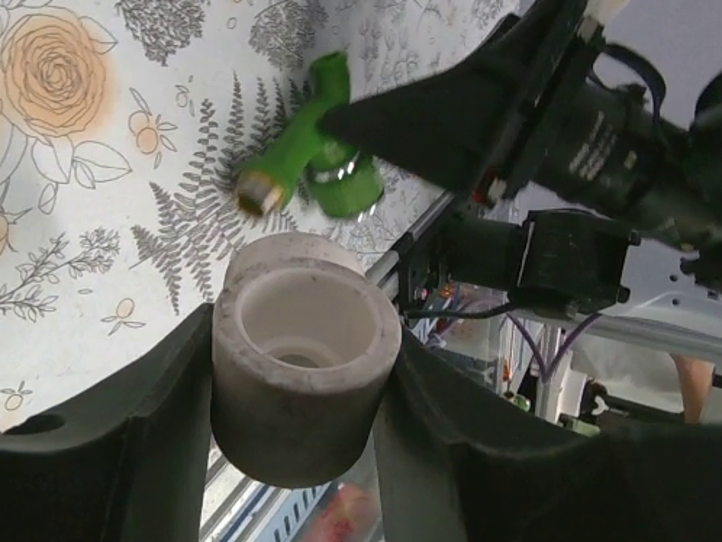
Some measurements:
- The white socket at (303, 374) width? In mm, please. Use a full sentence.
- For the white socket at (303, 374), the width is 34 millimetres.
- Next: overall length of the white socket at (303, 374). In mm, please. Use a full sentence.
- The longest measurement of the white socket at (303, 374) is around 55 millimetres.
